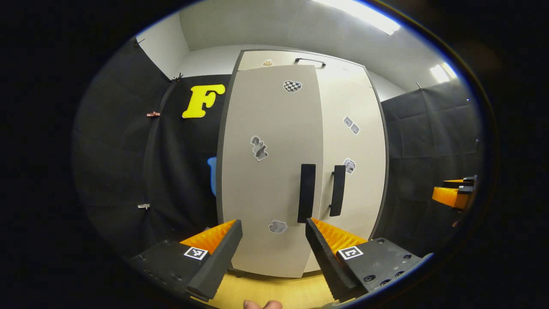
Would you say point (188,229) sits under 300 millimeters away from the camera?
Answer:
No.
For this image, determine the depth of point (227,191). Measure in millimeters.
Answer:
318 millimeters or so.
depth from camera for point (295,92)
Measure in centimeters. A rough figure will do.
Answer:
I'd say 30 centimeters.
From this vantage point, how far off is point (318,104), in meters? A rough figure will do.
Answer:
Estimated at 0.28 meters.
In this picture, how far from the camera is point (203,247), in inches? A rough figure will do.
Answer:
The camera is 3 inches from point (203,247).
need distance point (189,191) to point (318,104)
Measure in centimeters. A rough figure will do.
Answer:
Estimated: 87 centimeters.
